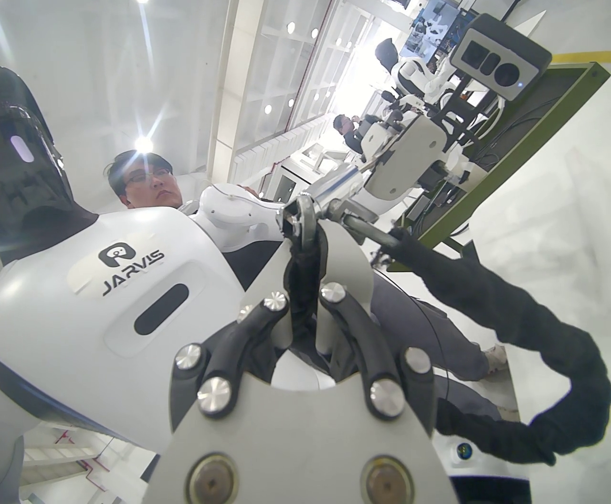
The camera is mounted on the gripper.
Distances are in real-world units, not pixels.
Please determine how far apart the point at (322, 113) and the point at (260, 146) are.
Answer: 8.4 feet
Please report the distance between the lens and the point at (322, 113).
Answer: 22.5 feet
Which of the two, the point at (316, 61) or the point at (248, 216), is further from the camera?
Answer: the point at (316, 61)
